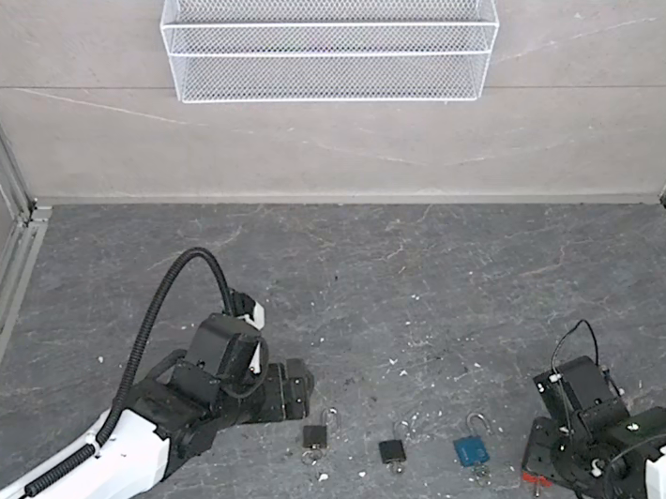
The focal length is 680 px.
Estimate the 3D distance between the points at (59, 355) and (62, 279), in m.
0.147
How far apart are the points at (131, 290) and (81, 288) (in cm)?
8.3
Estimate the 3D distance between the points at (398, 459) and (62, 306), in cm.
57.7
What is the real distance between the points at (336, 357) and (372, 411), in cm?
10.3
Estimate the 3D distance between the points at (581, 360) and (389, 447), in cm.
32.6
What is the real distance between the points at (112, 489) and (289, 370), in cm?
28.0
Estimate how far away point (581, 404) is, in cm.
67.9
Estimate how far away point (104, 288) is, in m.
1.114
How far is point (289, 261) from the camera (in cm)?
114.9
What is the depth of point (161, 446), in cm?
57.3
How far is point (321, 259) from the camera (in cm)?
115.3
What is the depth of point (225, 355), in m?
0.650
